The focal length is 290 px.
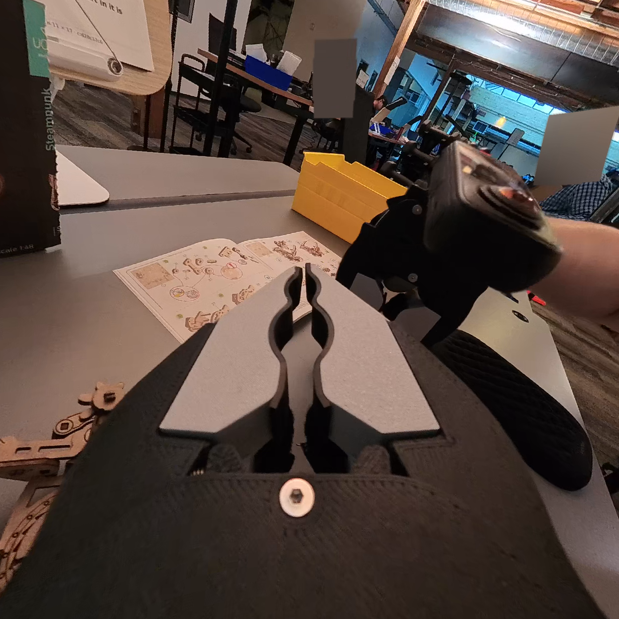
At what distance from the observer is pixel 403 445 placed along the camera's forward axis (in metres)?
0.06

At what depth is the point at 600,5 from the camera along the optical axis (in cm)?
346.3

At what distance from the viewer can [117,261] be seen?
26.8 cm

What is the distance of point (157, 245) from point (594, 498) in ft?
1.62

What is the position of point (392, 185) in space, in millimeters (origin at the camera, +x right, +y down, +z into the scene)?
(183, -277, 635)

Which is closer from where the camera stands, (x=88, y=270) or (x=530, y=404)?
(x=88, y=270)

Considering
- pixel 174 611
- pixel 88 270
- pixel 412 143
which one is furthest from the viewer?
pixel 412 143

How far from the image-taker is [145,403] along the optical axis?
0.07m

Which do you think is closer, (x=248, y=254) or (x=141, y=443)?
(x=141, y=443)

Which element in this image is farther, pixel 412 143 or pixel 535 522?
pixel 412 143

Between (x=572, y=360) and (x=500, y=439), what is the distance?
3163 mm

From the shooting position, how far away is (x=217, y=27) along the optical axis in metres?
2.60

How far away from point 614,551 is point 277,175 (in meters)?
0.75

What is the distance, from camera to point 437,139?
101.0 cm

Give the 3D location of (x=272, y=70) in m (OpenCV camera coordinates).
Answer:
(-0.257, -1.660, 1.930)

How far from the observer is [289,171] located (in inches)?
30.20

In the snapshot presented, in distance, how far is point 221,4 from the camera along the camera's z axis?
3.91m

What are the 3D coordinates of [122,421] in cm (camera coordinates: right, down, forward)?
(-4.3, 2.5, 6.8)

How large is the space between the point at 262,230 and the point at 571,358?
3.00 meters

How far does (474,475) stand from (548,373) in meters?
0.51

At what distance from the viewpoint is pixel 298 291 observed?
0.13 metres

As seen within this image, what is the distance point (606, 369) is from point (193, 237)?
3.51 metres

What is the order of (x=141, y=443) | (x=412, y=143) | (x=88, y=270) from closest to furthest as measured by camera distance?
(x=141, y=443) → (x=88, y=270) → (x=412, y=143)
